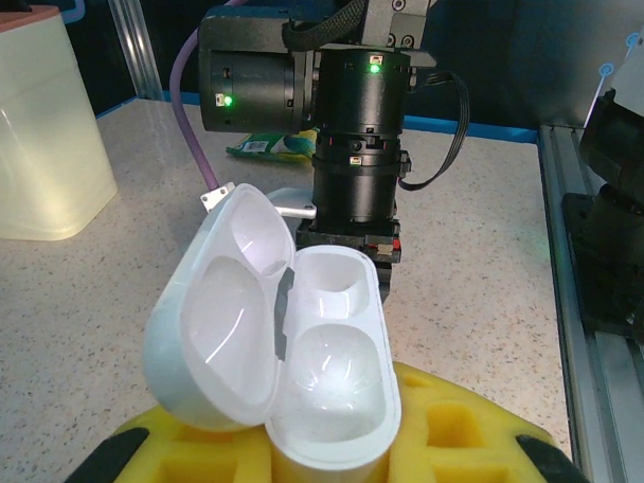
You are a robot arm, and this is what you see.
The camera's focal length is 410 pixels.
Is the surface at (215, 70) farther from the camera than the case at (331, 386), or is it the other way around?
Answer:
The surface at (215, 70).
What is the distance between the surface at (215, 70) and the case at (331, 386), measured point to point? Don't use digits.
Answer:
Two hundred two millimetres.
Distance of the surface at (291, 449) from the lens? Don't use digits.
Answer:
Fifty-seven millimetres.
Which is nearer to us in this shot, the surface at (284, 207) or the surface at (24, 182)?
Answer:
The surface at (284, 207).
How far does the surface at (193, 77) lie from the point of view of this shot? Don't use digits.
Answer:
Seven hundred ninety-six millimetres.
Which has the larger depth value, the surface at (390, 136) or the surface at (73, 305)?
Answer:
The surface at (73, 305).
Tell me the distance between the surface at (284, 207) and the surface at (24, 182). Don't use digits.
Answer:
Two hundred eighty-seven millimetres.
